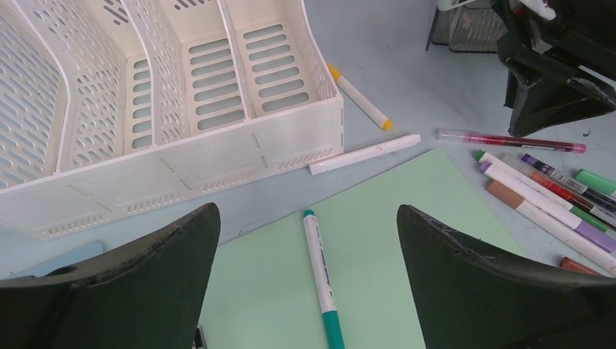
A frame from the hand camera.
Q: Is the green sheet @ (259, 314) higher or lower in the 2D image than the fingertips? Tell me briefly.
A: The green sheet @ (259, 314) is lower in the 2D image.
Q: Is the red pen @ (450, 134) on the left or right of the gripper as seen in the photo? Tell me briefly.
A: Right, no doubt.
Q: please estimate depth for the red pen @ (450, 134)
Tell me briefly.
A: Looks like 33.3 centimeters.
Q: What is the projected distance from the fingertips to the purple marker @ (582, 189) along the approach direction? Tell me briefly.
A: Roughly 9.2 centimeters.
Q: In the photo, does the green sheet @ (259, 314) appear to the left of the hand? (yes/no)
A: yes
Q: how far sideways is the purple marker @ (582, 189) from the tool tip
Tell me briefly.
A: That's 25.8 centimeters to the right.
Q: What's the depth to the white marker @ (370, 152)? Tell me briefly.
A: About 32.8 centimeters from the camera.
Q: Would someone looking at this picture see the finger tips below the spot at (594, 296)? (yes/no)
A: No.
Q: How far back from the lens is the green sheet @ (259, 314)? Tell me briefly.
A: Its depth is about 26.7 centimeters.
